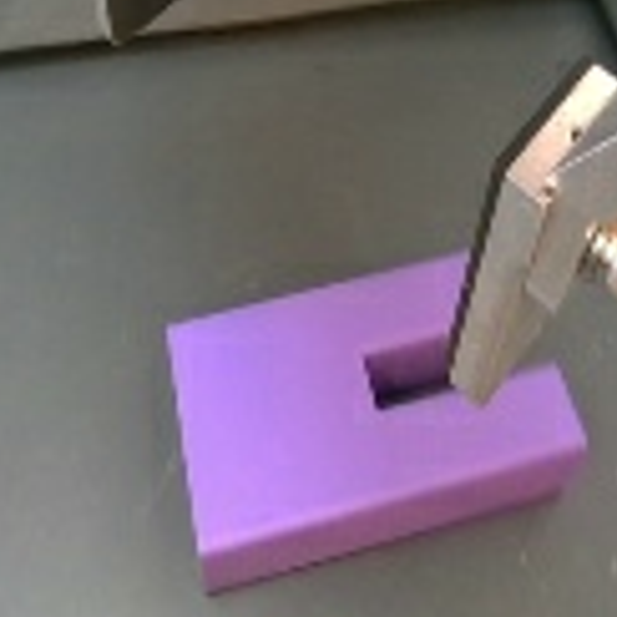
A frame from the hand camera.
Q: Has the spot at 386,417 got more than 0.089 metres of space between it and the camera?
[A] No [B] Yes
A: B
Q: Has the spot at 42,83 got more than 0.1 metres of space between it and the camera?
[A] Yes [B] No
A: A
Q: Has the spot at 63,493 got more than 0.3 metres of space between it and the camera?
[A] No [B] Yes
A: A
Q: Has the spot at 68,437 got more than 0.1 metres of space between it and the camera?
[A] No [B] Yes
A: B
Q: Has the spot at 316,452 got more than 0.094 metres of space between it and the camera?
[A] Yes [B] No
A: A
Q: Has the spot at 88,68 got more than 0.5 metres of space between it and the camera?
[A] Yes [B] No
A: B
